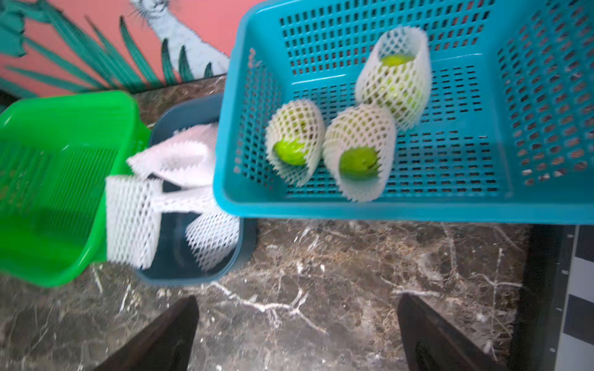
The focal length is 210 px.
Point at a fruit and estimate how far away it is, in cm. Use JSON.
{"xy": [359, 160], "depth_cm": 20.9}
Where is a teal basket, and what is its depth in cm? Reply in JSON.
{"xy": [493, 157], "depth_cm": 24.9}
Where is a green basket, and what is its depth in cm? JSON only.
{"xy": [69, 139], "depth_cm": 44.6}
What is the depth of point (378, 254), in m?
0.26
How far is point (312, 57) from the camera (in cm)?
32.1
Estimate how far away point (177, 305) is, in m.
0.09
